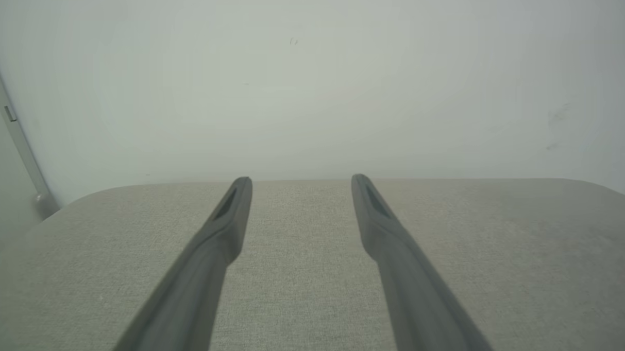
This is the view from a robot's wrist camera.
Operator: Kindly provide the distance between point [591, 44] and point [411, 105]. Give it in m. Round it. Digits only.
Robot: 0.49
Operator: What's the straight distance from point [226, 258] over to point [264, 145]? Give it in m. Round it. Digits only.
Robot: 0.56
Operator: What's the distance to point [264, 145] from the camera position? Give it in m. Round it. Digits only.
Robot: 0.63
